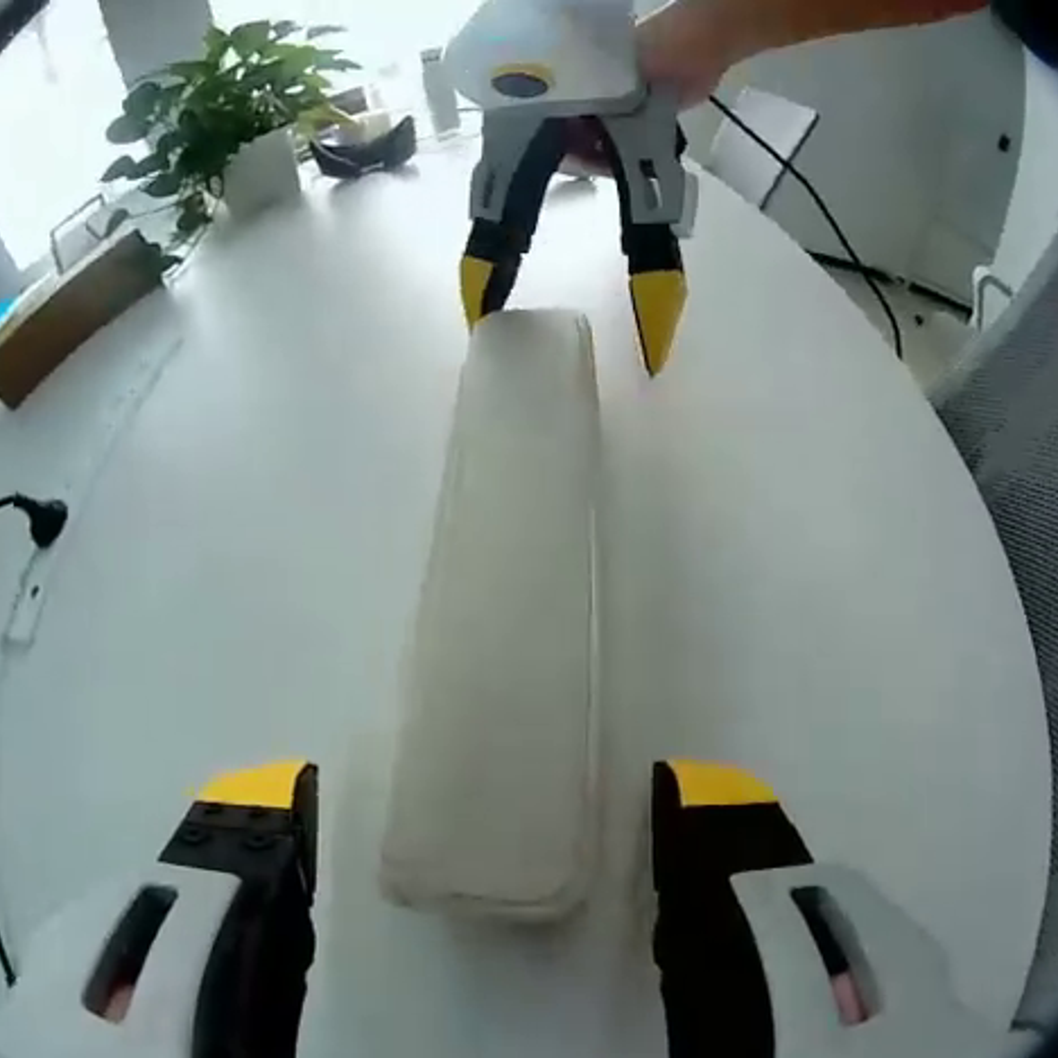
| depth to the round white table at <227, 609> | 18.3 centimetres. |
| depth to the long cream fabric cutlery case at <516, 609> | 13.6 centimetres. |
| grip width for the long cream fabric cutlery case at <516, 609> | 5.5 centimetres. |
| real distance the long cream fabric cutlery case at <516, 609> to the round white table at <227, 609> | 13.3 centimetres. |
